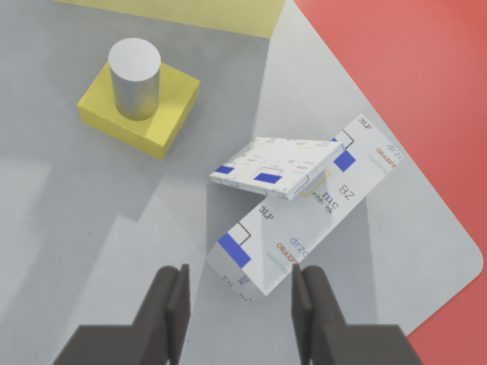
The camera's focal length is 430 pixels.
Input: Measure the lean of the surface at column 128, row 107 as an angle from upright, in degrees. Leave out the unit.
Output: 0
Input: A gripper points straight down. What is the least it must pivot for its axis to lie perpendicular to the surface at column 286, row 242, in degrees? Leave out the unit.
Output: 0
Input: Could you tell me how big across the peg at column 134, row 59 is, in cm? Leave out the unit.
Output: 3
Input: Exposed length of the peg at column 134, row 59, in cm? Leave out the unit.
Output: 5
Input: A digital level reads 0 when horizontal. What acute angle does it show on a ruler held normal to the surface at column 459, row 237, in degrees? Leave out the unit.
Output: 90
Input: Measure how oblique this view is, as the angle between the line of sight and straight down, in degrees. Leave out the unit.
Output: 23
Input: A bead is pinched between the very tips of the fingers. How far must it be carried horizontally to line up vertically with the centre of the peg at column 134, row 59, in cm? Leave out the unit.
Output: 15
